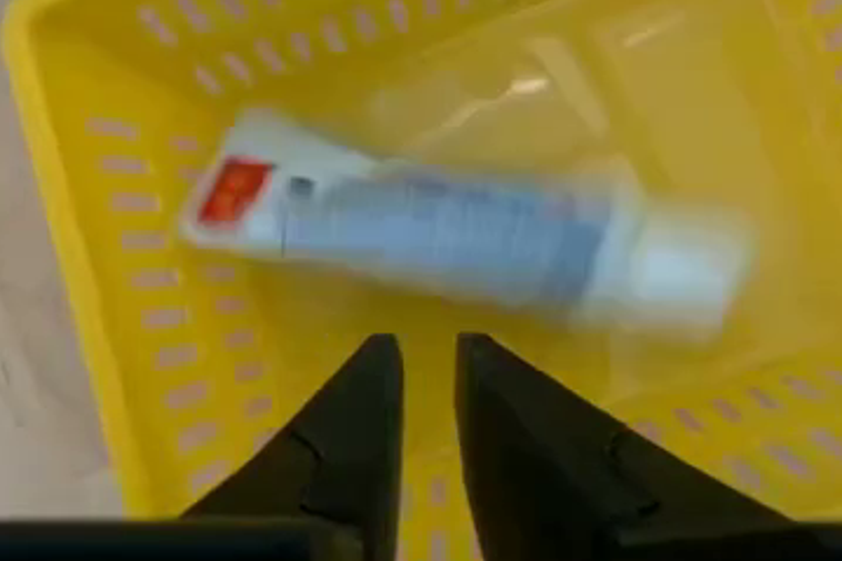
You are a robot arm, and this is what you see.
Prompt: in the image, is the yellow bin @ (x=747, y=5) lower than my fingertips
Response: no

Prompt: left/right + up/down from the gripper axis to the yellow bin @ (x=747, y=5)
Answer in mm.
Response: 70 mm to the right / 45 mm up

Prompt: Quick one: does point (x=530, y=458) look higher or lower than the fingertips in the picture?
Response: lower

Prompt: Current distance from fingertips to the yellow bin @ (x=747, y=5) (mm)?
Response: 105 mm

